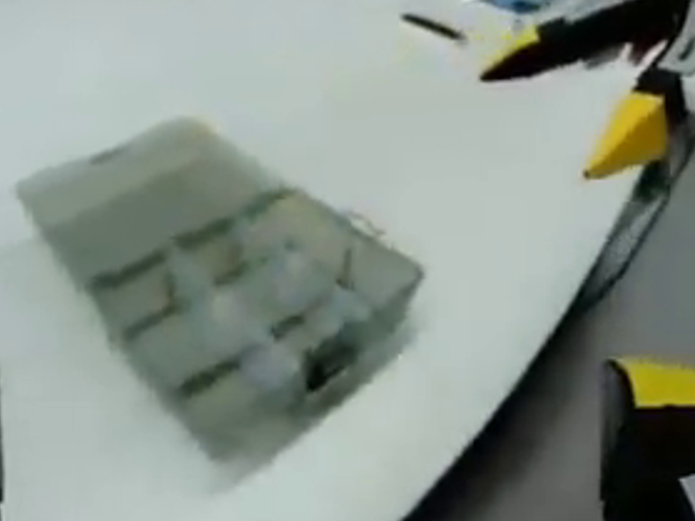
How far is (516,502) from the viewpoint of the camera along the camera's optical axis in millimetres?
263

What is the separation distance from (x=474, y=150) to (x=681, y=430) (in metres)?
0.47

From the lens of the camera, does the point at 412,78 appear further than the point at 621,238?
Yes

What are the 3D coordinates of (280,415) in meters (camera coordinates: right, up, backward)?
(-0.035, -0.088, -0.288)

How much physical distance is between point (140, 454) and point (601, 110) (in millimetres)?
670

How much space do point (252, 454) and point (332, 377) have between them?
0.06 meters

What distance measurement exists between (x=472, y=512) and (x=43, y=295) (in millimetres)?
295

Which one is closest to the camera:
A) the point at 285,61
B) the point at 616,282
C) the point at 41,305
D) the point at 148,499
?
the point at 148,499

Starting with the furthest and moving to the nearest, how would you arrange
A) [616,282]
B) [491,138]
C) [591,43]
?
[491,138] → [616,282] → [591,43]

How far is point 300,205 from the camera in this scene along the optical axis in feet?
1.17

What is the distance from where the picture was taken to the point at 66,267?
0.933ft

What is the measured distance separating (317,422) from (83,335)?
0.498 ft

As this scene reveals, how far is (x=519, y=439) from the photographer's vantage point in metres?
0.30

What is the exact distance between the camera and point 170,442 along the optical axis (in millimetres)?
263

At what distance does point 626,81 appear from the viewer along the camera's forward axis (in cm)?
75.7

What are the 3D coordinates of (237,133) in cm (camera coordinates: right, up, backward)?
(-10.6, 12.2, -49.4)

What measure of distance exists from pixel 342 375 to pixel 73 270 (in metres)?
0.17

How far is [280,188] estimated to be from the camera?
360 millimetres

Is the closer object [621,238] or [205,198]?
[205,198]

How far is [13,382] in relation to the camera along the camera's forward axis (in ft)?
0.87

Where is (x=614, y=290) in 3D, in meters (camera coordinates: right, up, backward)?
(0.220, -0.034, -0.401)

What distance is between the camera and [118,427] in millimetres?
262
